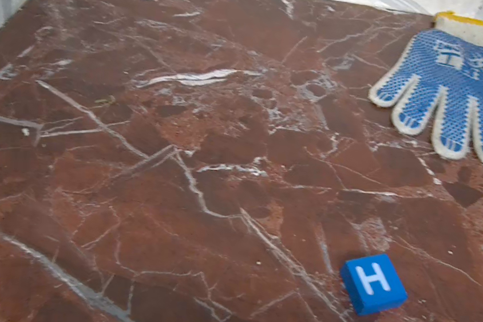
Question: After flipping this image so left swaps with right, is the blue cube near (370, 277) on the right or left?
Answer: left

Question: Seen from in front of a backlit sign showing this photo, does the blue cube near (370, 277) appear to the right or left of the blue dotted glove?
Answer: left

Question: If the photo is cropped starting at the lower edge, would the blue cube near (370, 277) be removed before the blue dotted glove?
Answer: yes

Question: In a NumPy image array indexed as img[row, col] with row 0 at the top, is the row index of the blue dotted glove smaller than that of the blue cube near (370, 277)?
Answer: yes

